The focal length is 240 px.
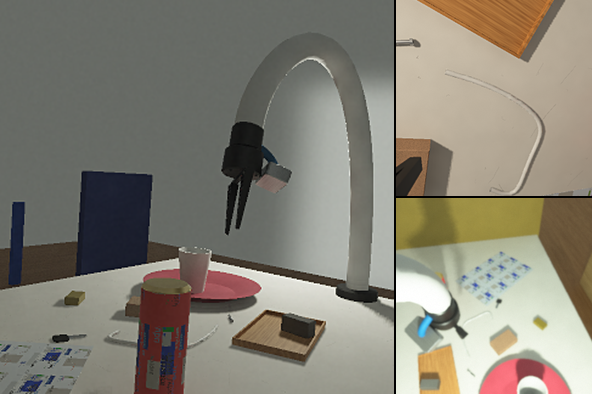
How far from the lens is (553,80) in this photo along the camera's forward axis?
27.1 centimetres

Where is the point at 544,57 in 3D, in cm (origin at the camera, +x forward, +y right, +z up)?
(25.8, 5.6, 4.5)

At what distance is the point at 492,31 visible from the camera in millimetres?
234

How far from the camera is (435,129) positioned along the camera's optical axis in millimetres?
265

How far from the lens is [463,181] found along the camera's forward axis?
0.30 m

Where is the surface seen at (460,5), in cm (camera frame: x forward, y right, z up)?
(22.0, -3.0, 8.4)

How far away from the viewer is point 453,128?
0.883 ft

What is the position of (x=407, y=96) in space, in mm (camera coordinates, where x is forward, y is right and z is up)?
(246, -84, 2)

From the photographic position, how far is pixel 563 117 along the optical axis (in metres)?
0.29

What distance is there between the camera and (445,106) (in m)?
0.26

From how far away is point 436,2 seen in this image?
0.21 metres

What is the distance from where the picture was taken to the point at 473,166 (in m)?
0.29
